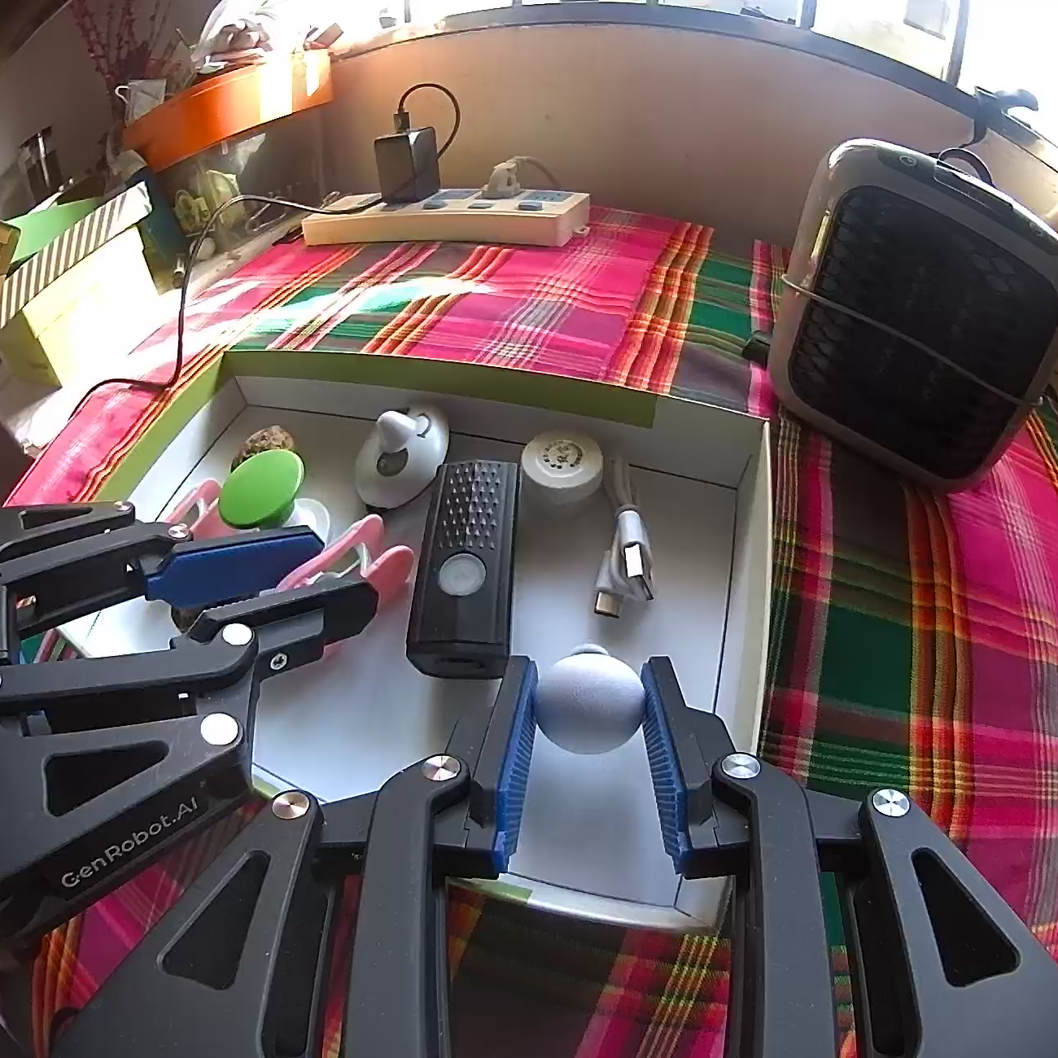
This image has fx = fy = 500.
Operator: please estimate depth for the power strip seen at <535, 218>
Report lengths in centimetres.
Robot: 29.8 centimetres.
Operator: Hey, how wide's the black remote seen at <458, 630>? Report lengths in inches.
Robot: 1.0 inches.
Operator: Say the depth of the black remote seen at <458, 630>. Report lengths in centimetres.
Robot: 12.1 centimetres.
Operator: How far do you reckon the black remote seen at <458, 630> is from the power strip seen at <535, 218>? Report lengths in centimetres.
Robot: 30.7 centimetres.
